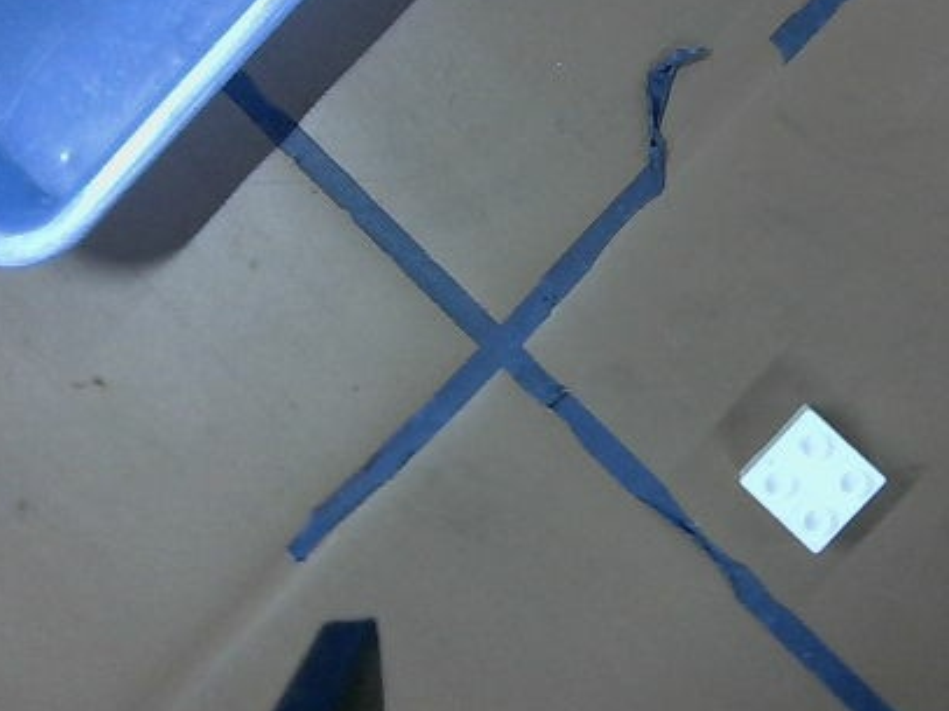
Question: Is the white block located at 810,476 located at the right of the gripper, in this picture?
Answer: yes

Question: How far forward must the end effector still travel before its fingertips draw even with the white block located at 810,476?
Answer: 174 mm

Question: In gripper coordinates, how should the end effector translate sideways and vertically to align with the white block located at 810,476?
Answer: right by 45 mm and down by 32 mm

